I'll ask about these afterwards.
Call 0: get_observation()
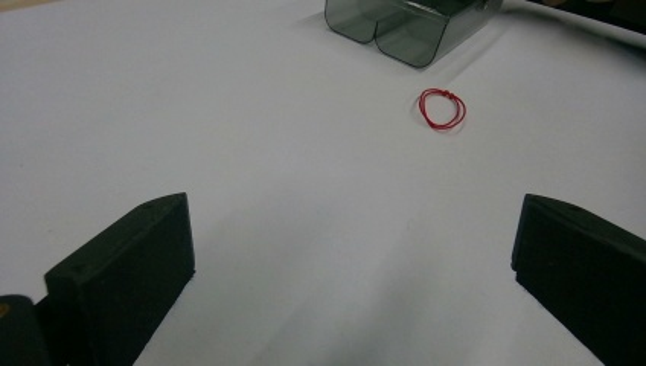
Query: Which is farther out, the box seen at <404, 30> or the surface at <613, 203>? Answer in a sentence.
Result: Of the two, the box seen at <404, 30> and the surface at <613, 203>, the farther is the box seen at <404, 30>.
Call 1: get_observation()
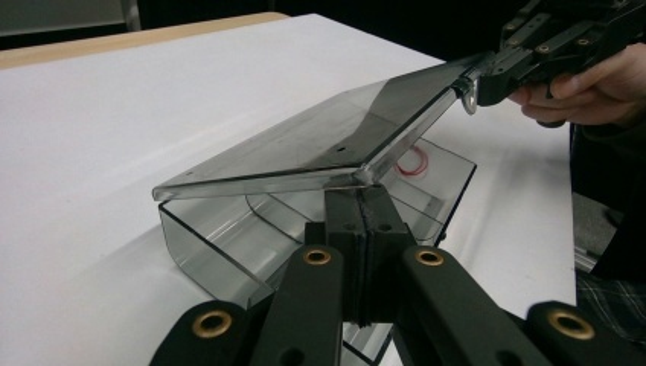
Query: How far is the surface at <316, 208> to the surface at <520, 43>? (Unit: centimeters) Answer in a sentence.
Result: The vector from the surface at <316, 208> to the surface at <520, 43> has a length of 18.7 cm.
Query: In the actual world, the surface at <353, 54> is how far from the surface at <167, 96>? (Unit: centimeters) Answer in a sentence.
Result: The surface at <353, 54> and the surface at <167, 96> sit about 30.9 cm from each other.
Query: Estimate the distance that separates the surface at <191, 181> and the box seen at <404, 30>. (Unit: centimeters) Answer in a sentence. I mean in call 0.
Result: distance from the surface at <191, 181> to the box seen at <404, 30> is roughly 22.3 cm
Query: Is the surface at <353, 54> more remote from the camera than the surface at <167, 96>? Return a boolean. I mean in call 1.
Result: true
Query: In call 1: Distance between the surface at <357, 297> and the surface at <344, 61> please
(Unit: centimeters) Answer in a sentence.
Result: The distance separating the surface at <357, 297> and the surface at <344, 61> is roughly 46.6 cm.
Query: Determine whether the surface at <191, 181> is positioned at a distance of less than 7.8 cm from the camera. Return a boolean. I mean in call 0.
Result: false
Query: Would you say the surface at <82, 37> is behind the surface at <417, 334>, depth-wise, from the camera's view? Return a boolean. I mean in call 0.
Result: true
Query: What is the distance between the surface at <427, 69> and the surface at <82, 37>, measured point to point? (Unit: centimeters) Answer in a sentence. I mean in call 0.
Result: As the crow flies, the surface at <427, 69> to the surface at <82, 37> is 30.0 cm.
